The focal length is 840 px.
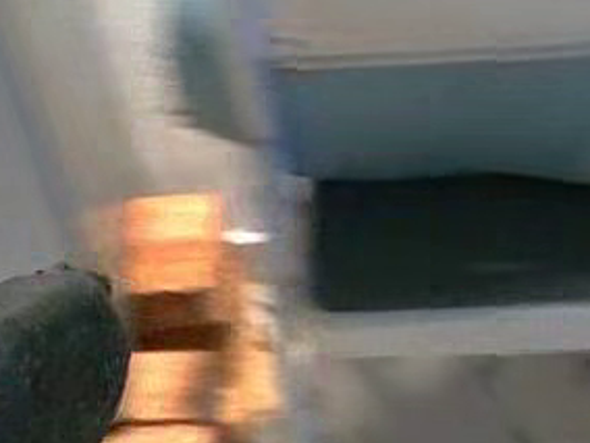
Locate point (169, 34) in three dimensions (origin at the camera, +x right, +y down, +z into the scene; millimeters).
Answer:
(-80, -119, 532)

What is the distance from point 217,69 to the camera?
537mm

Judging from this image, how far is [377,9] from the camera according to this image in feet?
1.56

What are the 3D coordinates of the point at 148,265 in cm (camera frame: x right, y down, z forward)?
(-17.8, 5.3, 100.7)

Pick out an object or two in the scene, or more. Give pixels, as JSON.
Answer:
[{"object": "folded pale blue chair", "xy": [566, 21]}]

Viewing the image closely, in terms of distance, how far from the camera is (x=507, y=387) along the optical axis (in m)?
1.01

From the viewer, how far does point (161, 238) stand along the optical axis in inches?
41.14

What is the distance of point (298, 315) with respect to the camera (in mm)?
628

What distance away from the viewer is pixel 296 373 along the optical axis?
0.68 m

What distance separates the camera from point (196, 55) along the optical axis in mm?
534

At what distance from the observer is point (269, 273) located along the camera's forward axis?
65.4cm
